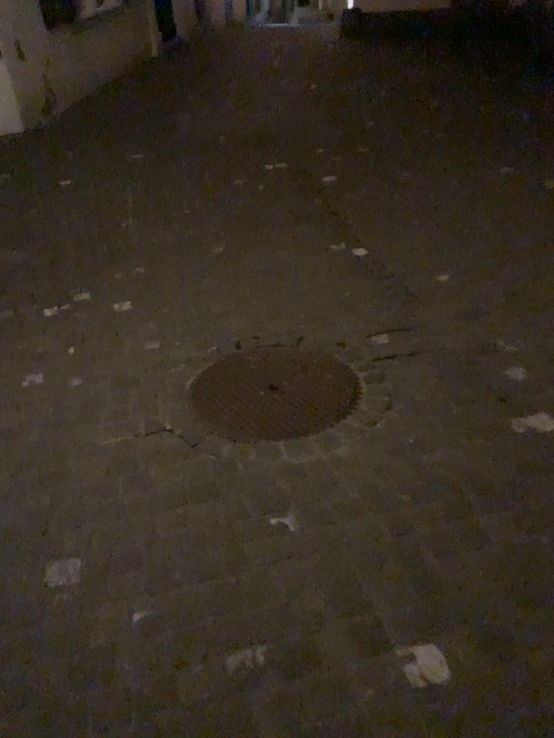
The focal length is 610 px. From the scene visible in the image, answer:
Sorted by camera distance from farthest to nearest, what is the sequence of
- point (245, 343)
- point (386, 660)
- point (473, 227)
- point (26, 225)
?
point (26, 225) > point (473, 227) > point (245, 343) > point (386, 660)

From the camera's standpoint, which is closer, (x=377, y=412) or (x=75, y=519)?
(x=75, y=519)

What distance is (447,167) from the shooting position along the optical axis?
4.91 metres

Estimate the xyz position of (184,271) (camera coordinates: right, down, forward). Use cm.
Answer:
(-55, -55, 368)

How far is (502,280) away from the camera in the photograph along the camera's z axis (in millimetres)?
3258

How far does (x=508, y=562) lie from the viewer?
1.68 m

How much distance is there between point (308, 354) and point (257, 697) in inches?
63.8

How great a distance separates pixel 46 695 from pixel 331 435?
121 centimetres

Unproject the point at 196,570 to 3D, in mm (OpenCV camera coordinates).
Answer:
(-223, 589, 1701)

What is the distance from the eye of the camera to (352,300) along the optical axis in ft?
10.6

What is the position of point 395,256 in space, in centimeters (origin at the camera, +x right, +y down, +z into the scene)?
(72, -63, 365)

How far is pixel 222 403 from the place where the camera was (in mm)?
2443

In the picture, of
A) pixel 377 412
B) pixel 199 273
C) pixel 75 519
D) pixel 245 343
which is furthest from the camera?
pixel 199 273

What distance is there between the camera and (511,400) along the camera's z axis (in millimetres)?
2344

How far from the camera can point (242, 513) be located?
1.89 metres

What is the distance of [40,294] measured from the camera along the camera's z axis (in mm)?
3590

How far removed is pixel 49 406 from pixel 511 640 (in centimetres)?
190

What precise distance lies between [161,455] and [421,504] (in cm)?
91

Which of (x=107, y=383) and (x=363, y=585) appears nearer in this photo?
(x=363, y=585)

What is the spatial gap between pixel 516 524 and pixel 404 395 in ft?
2.46

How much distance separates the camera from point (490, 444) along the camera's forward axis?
83.7 inches

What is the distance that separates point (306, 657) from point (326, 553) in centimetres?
33

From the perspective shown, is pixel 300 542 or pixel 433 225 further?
pixel 433 225
